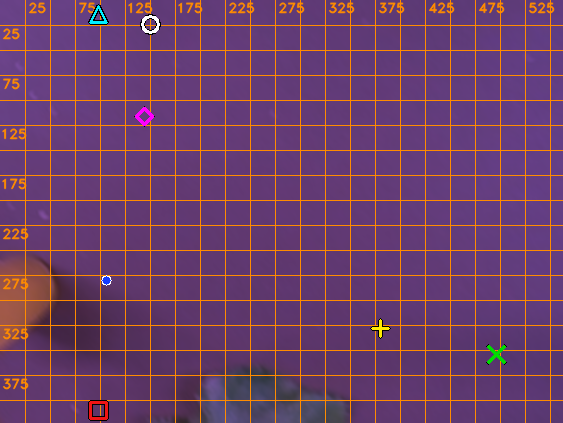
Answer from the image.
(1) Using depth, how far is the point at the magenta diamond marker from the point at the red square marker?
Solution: 20.2 centimetres
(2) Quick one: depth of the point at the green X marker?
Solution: 52.7 centimetres
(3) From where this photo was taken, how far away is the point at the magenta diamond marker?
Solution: 50.3 centimetres
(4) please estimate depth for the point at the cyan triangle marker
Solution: 49.7 centimetres
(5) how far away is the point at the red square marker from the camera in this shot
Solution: 51.7 centimetres
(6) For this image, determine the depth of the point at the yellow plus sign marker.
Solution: 52.2 centimetres
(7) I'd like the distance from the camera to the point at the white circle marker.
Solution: 49.9 centimetres
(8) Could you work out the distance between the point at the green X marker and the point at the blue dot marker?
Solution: 26.5 centimetres
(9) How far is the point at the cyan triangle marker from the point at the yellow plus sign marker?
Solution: 27.2 centimetres
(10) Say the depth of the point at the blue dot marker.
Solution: 51.0 centimetres
